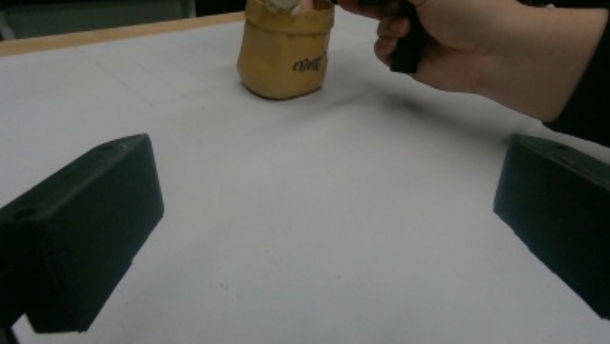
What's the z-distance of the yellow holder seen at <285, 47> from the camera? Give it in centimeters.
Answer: about 27.9 centimetres
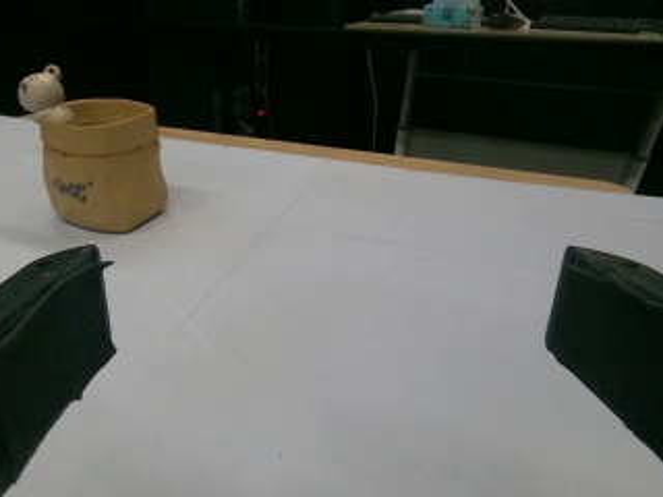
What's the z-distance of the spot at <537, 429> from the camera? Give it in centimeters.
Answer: about 18.5 centimetres
